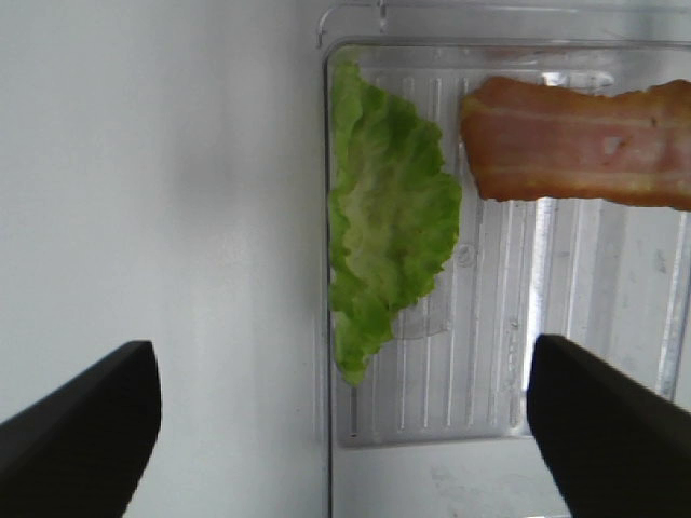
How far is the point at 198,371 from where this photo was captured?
23.7 centimetres

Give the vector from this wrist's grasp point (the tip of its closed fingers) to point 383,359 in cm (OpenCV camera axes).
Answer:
(1.9, 2.5, 12.4)

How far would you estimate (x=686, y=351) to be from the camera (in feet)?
0.863

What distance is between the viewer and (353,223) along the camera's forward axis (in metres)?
0.210

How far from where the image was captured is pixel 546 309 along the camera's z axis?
0.249 metres

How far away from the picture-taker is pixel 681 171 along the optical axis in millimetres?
189

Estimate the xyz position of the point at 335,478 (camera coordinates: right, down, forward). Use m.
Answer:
(-0.004, 0.117, 0.258)

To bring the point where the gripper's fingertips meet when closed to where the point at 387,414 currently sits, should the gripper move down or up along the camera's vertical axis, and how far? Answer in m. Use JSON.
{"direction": "down", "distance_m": 0.053}

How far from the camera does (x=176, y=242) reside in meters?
0.223

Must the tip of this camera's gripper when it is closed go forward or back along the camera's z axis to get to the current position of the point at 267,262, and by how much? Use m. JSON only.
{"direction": "forward", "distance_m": 0.109}

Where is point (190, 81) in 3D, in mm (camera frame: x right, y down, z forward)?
(-60, -60, 210)

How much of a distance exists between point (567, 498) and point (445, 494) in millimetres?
178

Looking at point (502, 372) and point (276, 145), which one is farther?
point (502, 372)

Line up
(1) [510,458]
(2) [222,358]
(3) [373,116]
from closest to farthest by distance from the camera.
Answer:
1. (3) [373,116]
2. (2) [222,358]
3. (1) [510,458]

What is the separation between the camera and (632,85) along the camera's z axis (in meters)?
0.227

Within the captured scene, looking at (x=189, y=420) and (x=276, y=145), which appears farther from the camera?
(x=189, y=420)

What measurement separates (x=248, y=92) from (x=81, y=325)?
0.394ft

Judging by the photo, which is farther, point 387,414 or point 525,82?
point 387,414

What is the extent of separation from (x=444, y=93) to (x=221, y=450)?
188mm

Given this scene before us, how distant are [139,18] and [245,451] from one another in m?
0.191

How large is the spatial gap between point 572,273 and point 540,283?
0.015 meters

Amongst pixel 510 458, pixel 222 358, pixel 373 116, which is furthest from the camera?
pixel 510 458

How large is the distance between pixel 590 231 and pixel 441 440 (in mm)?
120

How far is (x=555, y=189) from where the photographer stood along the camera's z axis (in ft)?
0.729

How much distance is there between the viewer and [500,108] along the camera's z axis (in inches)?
8.49

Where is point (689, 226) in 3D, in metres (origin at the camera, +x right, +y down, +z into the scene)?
(0.160, -0.004, 0.248)

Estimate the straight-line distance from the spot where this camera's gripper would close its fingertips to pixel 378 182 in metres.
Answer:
0.108
